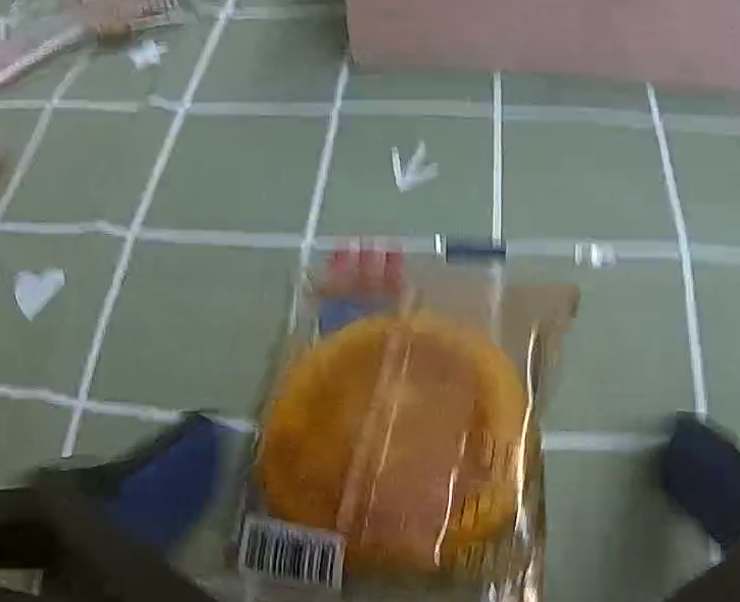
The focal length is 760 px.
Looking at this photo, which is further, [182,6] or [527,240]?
[182,6]

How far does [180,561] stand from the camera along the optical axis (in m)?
0.149

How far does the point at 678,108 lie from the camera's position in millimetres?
208

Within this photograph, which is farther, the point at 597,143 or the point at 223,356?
the point at 597,143

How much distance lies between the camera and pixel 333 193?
200 millimetres

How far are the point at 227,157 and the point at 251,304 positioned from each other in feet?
0.166

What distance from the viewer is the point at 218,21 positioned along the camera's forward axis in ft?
0.813

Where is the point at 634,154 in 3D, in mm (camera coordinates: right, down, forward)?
(73, -40, 199)

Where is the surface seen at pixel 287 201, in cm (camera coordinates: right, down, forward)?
(-2.2, -2.6, 19.9)

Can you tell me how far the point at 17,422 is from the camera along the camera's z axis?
16.7 centimetres

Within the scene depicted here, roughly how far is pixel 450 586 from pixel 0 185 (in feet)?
0.567

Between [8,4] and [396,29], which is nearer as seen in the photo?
[396,29]

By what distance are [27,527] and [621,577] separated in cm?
11.0

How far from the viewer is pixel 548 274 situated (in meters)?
0.179

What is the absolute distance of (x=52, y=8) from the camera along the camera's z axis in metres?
0.264

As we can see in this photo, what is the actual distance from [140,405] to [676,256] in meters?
0.134

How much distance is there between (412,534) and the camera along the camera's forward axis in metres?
0.126

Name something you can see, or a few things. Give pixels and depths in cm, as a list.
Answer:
- cake packet [401,437]: 12.9 cm
- desk [225,163]: 20.9 cm
